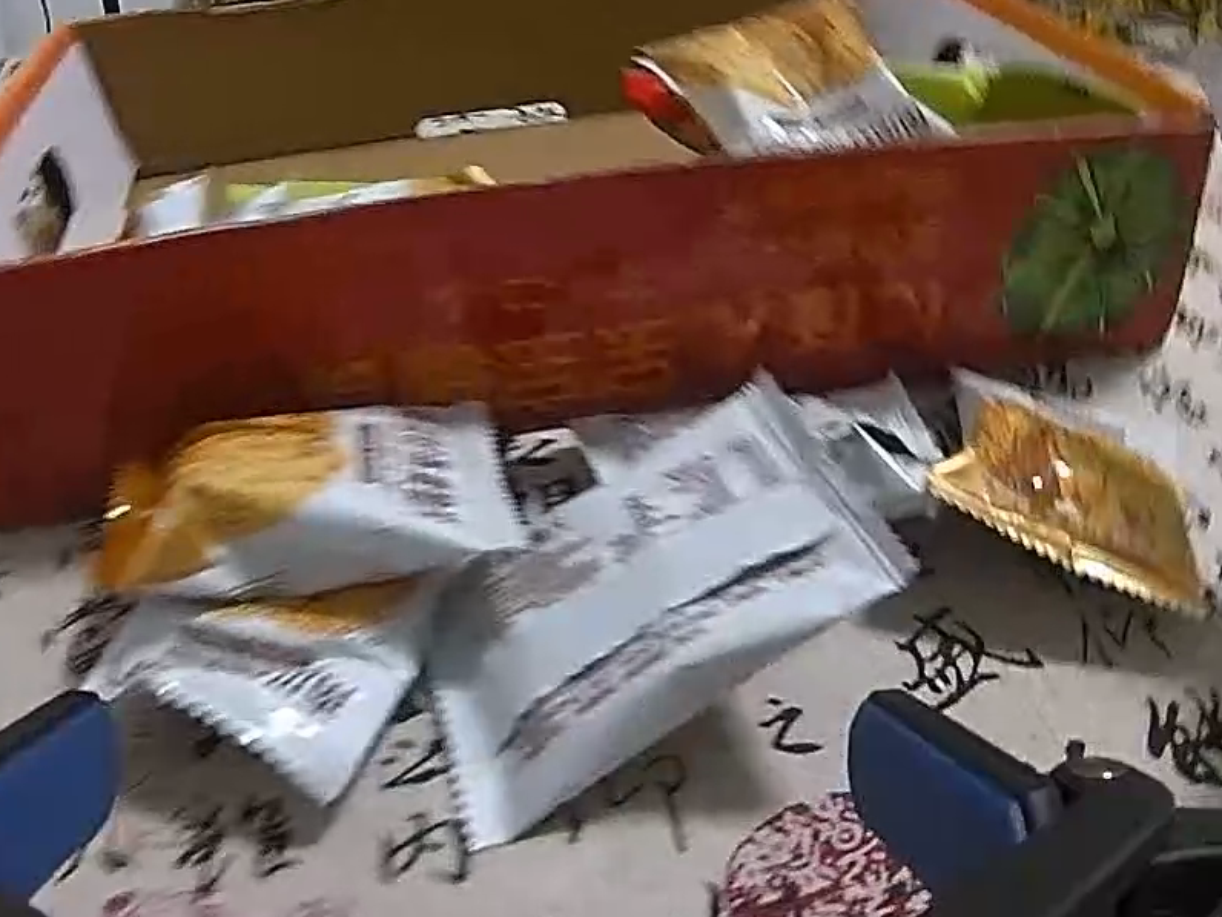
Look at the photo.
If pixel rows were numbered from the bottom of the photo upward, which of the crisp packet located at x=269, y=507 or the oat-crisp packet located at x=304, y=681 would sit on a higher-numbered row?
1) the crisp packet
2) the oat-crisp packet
1)
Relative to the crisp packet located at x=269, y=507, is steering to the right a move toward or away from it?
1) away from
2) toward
1)
